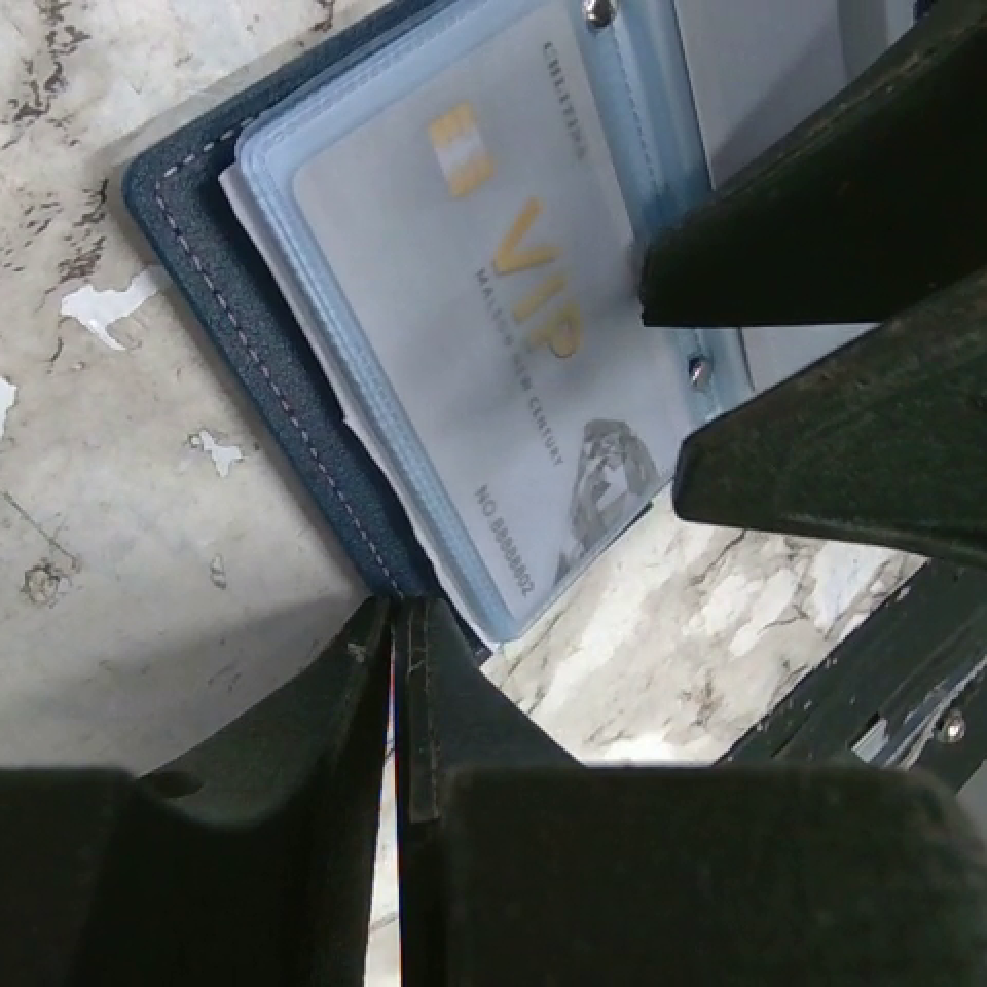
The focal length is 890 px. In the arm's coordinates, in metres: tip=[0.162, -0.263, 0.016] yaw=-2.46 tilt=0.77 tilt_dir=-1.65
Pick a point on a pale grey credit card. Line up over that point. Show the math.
Pale grey credit card: pixel (459, 200)
Where the gripper would land: (373, 599)
Gap right in the image ≈ 0.010 m
Gap up in the image ≈ 0.066 m
Image right, in the arm's axes = (cos(yaw), sin(yaw)) = (cos(-2.46), sin(-2.46)) = (-0.777, -0.630)
Image up, in the arm's axes = (-sin(yaw), cos(yaw)) = (0.630, -0.777)
Move = gap right · image right + gap up · image up = 0.010 · (-0.777, -0.630) + 0.066 · (0.630, -0.777) = (0.034, -0.058) m
Target = tip + move = (0.162, -0.263) + (0.034, -0.058) = (0.196, -0.321) m
Length of the move = √(0.034² + (-0.058)²) = 0.067 m
Lined up before moving (within 0.02 m)? 0.067 ≥ 0.02, so no
